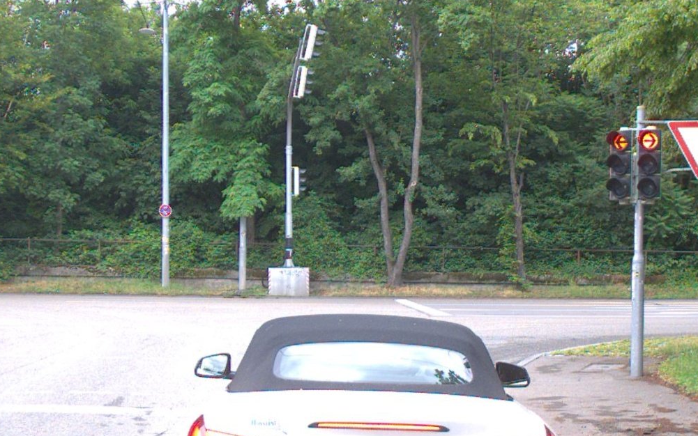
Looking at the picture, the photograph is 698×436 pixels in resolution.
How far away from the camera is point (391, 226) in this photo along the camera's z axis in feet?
135

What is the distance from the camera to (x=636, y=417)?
1149 cm

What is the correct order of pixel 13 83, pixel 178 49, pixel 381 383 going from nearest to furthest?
1. pixel 381 383
2. pixel 13 83
3. pixel 178 49

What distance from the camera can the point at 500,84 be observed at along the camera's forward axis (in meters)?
39.9

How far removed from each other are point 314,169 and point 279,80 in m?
5.76

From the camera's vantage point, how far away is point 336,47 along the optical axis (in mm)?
38992

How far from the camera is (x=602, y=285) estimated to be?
40.6 metres

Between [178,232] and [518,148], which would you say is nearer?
[178,232]

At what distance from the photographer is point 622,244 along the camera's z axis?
136ft

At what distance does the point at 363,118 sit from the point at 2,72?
1342 centimetres

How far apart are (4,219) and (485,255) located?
59.1ft

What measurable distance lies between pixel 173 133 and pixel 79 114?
173 inches

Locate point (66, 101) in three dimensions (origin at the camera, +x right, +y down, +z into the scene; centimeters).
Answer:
(-1010, -397, 4053)

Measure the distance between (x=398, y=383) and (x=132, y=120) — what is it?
42823 mm

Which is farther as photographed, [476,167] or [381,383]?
[476,167]

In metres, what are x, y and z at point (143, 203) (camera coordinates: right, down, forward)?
(-7.74, -0.54, 42.49)

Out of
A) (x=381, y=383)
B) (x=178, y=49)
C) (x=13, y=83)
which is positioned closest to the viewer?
(x=381, y=383)

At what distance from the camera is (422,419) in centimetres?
461

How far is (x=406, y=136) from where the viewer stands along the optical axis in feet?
134

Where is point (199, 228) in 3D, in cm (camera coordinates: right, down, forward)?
(-549, 39, 4134)

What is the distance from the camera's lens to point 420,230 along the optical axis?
41.5 metres

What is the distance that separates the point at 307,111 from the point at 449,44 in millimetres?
5657

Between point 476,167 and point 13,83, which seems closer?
point 13,83
